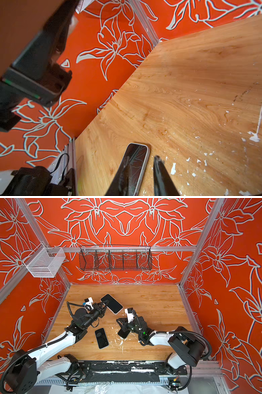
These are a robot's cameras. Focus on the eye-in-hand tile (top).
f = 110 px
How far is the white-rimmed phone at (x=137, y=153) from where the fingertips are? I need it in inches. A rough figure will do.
8 inches.

